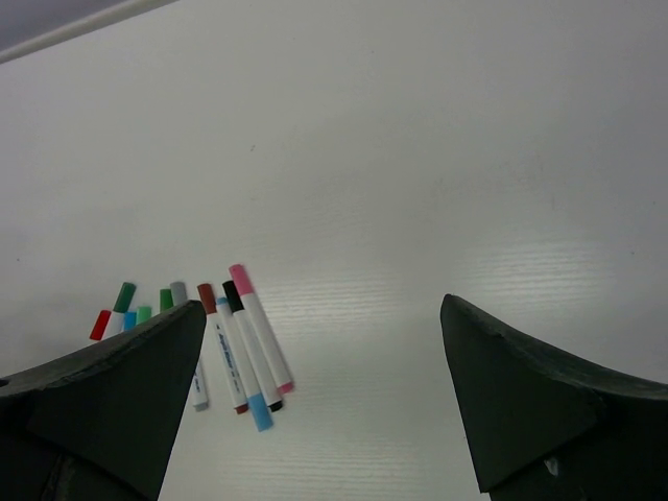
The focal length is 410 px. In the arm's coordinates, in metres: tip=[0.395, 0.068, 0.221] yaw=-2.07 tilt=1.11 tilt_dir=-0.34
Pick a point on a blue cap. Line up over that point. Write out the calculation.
Blue cap: at (256, 402)
Spot straight below the gripper: (406, 325)
Offset right in the picture ≈ -0.132 m
Offset up in the picture ≈ -0.063 m
Picture right, in the arm's axes = (cos(yaw), sin(yaw)) = (cos(-2.07), sin(-2.07)) = (-0.479, -0.878)
Picture up, in the arm's axes = (-sin(yaw), cos(yaw)) = (0.878, -0.479)
Move = offset right * picture right + offset up * picture up = -0.132 * (-0.479, -0.878) + (-0.063) * (0.878, -0.479) = (0.008, 0.146) m
Target = tip + move = (0.395, 0.068) + (0.008, 0.146) = (0.403, 0.214) m
Length of the move = sqrt(0.008^2 + 0.146^2) = 0.146 m
Lined up before moving (within 0.02 m)? 0.146 >= 0.02, so no
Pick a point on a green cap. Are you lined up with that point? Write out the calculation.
Green cap: at (123, 300)
Spot straight below the gripper: (406, 325)
Offset right in the picture ≈ -0.283 m
Offset up in the picture ≈ 0.032 m
Picture right, in the arm's axes = (cos(yaw), sin(yaw)) = (cos(-2.07), sin(-2.07)) = (-0.479, -0.878)
Picture up, in the arm's axes = (-sin(yaw), cos(yaw)) = (0.878, -0.479)
Move = offset right * picture right + offset up * picture up = -0.283 * (-0.479, -0.878) + 0.032 * (0.878, -0.479) = (0.164, 0.233) m
Target = tip + move = (0.395, 0.068) + (0.164, 0.233) = (0.559, 0.301) m
Length of the move = sqrt(0.164^2 + 0.233^2) = 0.285 m
Lined up (within 0.02 m)? 0.285 >= 0.02, so no
